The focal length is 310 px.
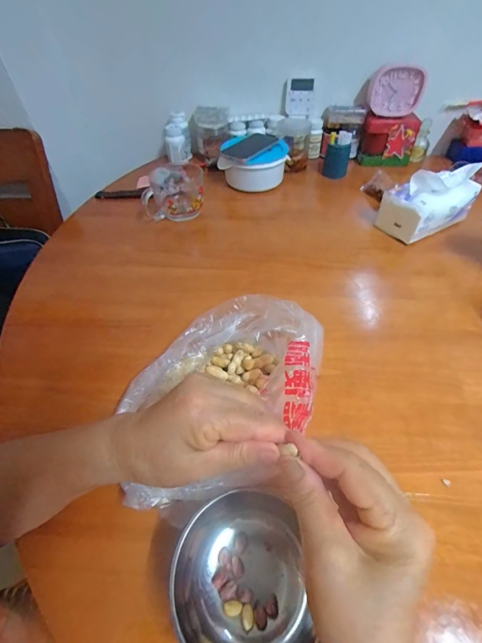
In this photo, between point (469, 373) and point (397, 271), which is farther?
point (397, 271)

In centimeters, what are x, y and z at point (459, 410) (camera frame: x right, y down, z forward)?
(26.0, 10.6, 36.3)

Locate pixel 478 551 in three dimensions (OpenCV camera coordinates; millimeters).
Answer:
(216, 210, 275)

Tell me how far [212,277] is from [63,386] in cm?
27.6

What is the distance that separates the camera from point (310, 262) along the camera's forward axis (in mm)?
556

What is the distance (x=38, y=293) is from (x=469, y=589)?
682mm

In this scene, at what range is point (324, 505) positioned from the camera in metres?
0.181

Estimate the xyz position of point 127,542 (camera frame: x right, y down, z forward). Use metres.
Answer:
(-0.106, 0.207, 0.287)

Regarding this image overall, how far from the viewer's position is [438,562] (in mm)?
271

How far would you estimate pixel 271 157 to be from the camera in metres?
0.724

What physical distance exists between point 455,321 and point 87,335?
1.810 ft

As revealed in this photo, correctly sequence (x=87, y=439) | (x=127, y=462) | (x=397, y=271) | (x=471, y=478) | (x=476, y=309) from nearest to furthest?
(x=127, y=462) → (x=87, y=439) → (x=471, y=478) → (x=476, y=309) → (x=397, y=271)

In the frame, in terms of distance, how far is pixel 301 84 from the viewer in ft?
2.785

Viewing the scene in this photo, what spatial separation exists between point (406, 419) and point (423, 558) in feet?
0.759

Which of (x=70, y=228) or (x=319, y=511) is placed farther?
(x=70, y=228)

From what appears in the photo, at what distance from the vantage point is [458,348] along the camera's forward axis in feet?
1.409

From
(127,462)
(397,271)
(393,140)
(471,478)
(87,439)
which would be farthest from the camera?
(393,140)

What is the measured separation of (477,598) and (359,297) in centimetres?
36.2

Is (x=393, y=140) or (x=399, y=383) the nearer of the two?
(x=399, y=383)

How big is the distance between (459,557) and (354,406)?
0.159m

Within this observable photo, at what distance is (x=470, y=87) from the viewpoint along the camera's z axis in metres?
1.191

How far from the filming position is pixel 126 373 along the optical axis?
1.357ft

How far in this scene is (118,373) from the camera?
0.413 m
